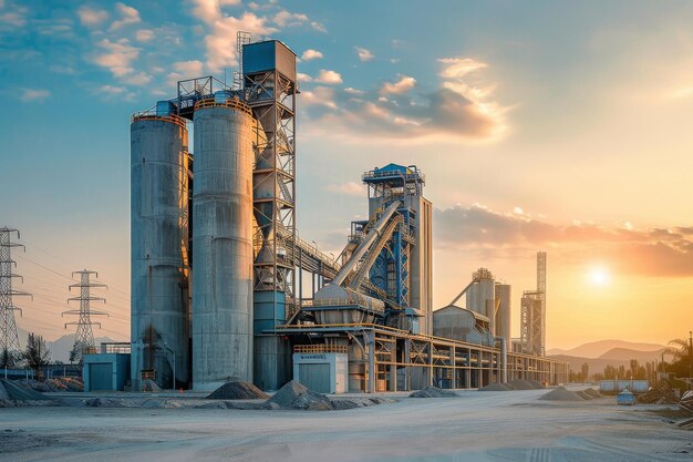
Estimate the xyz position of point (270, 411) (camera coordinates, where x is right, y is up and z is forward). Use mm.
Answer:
(-4164, -9908, 41281)

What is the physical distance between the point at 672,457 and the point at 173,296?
6017 cm

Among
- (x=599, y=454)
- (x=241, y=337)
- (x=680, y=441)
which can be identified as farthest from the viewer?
(x=241, y=337)

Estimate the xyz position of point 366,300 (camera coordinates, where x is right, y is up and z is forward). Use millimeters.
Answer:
(2021, -6882, 74188)

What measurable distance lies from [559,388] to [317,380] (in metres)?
20.4

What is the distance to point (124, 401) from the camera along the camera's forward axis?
47531mm

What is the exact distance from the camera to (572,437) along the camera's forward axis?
25.2 meters

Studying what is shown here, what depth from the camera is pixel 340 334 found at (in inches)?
2817

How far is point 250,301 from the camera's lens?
7200cm

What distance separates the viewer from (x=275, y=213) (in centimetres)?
7681

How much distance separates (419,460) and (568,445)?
571cm

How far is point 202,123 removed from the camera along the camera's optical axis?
73000 mm

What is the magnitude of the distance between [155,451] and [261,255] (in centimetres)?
5522

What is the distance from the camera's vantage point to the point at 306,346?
68.8 meters

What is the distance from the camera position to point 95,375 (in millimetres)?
75188

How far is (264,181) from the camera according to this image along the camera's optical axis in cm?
7856

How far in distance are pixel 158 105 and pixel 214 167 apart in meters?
13.2

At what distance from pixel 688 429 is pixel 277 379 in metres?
49.5

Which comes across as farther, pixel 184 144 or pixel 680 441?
pixel 184 144

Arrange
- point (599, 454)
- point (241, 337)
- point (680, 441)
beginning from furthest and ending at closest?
point (241, 337) → point (680, 441) → point (599, 454)

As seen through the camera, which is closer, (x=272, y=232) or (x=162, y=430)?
(x=162, y=430)

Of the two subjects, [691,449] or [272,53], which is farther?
[272,53]

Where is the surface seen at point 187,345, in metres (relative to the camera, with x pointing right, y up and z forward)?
(-16.06, -11.53, 76.00)
